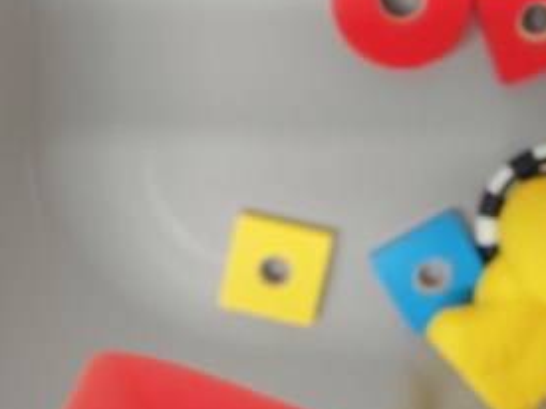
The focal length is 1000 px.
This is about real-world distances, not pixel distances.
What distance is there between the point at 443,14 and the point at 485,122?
4.3 centimetres

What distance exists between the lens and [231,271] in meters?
0.363

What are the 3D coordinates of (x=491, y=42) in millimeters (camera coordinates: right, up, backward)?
(71, 53, -335)

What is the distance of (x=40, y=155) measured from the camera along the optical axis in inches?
13.52

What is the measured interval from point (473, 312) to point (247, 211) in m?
0.087

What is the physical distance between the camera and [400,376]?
373 mm

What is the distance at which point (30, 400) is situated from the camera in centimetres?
32.1

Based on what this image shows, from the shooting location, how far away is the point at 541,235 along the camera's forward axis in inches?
12.64

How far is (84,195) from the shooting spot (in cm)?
35.5

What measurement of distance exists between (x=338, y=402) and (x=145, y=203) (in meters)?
0.097

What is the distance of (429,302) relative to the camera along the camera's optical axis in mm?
357

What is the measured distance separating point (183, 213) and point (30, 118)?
61 millimetres

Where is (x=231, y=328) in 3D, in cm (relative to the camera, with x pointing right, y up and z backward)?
(-1.6, -4.5, -37.2)

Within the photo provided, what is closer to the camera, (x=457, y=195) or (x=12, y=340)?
(x=12, y=340)

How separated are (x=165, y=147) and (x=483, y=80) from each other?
0.111m

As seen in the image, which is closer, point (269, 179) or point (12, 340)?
point (12, 340)

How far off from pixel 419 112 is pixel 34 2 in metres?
0.129

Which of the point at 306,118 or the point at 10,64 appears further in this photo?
the point at 306,118

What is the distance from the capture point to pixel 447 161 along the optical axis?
1.162ft

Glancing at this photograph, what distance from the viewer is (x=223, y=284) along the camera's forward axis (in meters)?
0.368

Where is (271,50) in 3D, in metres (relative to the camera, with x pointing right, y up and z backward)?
(-0.002, 0.052, -0.348)
